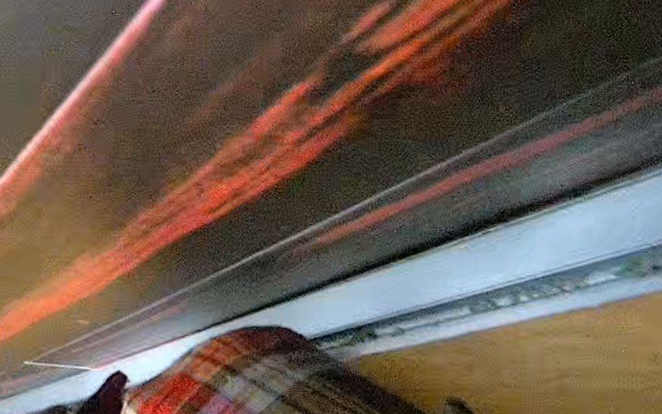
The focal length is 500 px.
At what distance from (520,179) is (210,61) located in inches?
4.92

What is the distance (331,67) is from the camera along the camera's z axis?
12.8 centimetres

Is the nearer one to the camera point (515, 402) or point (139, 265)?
point (515, 402)

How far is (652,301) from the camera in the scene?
0.560 feet

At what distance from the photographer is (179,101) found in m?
0.130

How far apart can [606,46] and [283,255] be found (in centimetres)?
14.6

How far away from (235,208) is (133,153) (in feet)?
0.166

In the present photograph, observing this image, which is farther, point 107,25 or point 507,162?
point 507,162

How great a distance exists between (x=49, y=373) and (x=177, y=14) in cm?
40.1

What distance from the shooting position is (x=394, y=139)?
163 millimetres

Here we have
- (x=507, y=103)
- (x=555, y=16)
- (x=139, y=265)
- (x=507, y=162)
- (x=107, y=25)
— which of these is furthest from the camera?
(x=139, y=265)

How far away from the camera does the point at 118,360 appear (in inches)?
15.05

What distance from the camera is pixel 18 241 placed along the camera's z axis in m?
0.193

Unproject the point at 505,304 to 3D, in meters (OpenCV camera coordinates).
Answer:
(0.065, 0.034, 0.216)

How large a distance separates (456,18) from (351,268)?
6.07 inches

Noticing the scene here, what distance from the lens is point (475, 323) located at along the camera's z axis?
0.703ft

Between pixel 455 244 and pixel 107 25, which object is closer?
pixel 107 25

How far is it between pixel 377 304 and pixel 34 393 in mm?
364

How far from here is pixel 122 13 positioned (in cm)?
10.2

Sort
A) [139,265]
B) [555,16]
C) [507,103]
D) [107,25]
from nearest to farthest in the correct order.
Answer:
[107,25]
[555,16]
[507,103]
[139,265]

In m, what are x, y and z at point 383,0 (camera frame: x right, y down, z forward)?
(0.011, -0.043, 0.111)

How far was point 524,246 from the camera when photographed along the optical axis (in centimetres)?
21.6

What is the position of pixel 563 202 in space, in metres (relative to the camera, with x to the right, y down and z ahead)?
(0.085, -0.003, 0.211)
